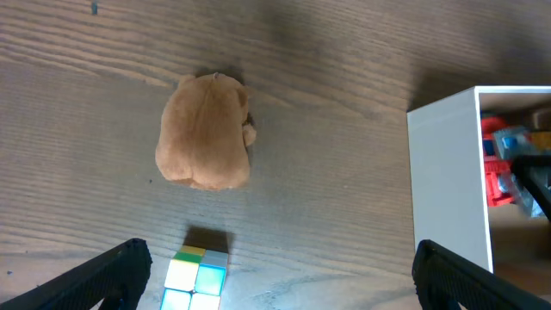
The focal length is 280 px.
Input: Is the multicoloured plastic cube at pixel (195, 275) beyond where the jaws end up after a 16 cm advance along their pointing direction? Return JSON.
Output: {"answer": false}
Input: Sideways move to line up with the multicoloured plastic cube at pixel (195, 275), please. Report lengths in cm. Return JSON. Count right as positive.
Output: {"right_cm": -7.4}
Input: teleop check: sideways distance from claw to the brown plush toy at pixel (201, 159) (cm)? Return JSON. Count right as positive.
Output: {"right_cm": -6.2}
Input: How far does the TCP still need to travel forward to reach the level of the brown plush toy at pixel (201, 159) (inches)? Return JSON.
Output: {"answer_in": 5.2}
